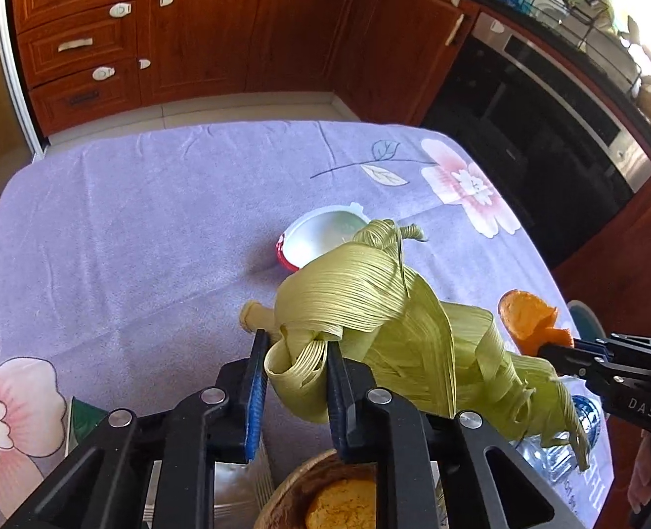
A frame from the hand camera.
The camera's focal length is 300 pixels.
**Order point 448,51 and the foil wrapper at pixel 234,481 by distance to the camera: which is closest?**
foil wrapper at pixel 234,481

**How much distance separates the camera from point 443,399? [cm] Digits only.**
11.7

**Find the depth of point 514,69. [cm] Digits only.**
54.0

**Looking at this photo, would you say point 75,120 is nearer to the camera than point 40,361?**
no

**What's the distance to point 132,150 from the camera position? [cm] Digits only.**
22.6

**Estimate the true distance between the foil wrapper at pixel 234,481 and point 75,120. [cm] Digits only.**
119.6

**I'd like the distance from the camera to point 290,247. [cm] Digits only.**
19.7

